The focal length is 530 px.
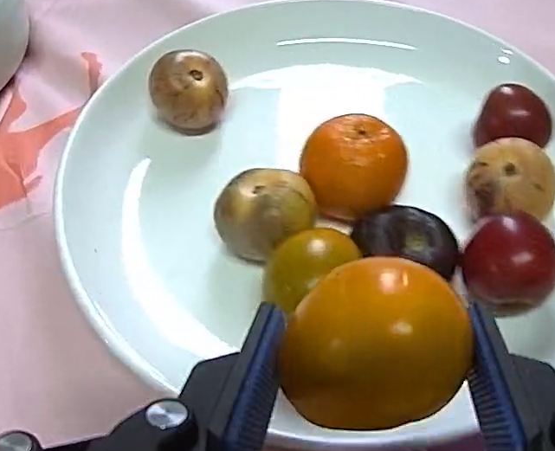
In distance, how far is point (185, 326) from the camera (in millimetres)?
201

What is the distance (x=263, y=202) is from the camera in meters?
0.199

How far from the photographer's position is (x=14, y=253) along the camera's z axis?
0.227 metres

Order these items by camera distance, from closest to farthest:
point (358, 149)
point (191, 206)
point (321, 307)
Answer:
point (321, 307) < point (358, 149) < point (191, 206)

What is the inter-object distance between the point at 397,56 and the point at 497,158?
0.363 ft

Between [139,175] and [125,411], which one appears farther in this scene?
[139,175]

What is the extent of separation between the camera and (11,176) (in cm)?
25.4

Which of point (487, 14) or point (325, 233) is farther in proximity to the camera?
point (487, 14)

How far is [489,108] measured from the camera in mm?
229

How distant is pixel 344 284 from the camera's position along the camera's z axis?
105mm

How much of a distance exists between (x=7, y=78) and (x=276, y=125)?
0.180 m

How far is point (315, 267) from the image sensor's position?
177 millimetres

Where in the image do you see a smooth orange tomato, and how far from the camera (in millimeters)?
(377, 340), 96 millimeters

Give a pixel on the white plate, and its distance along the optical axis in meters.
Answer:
[127, 225], 0.229 meters

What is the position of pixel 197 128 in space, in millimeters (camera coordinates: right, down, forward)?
(-40, -47, 260)

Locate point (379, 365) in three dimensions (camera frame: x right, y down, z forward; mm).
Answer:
(18, 26, 95)

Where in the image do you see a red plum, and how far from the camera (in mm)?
[511,258], 177 mm

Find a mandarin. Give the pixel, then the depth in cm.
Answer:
(355, 163), 20.8 cm

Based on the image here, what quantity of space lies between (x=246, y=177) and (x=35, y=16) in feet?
0.812

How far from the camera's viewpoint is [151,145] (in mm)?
256

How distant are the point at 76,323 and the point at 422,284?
0.157 meters
